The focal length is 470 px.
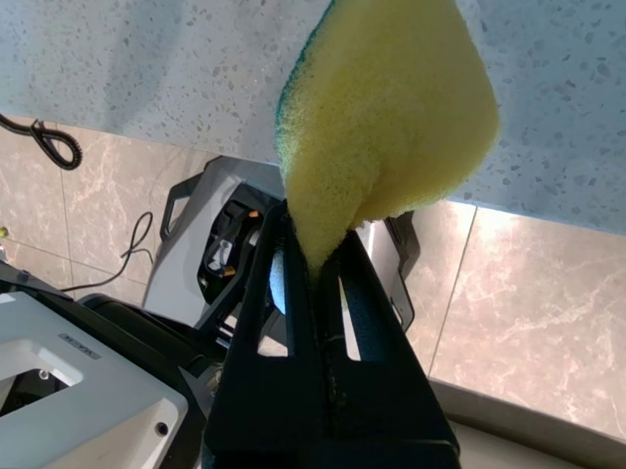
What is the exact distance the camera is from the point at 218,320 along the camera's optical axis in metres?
0.944

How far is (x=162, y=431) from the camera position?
1.230ft

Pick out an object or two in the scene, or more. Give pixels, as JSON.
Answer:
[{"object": "sponge", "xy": [382, 119]}]

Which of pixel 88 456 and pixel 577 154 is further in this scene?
pixel 88 456

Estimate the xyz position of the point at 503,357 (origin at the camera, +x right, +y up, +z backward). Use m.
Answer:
(0.460, -0.303, -1.205)

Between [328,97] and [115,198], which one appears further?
[115,198]

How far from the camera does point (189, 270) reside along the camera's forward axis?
1084 millimetres

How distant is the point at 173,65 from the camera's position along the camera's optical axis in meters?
0.248

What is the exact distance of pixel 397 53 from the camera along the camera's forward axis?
0.114 m

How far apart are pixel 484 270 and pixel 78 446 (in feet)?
3.404

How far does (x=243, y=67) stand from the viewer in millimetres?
237

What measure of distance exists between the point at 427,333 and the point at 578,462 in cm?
47.7

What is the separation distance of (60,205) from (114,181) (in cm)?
27.5

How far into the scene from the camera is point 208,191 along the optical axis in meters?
1.005

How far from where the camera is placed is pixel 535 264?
111.1cm

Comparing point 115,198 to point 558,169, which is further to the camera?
point 115,198

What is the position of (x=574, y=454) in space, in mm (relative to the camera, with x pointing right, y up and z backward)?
(638, -542, -1225)

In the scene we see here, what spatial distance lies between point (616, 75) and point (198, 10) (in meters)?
0.187
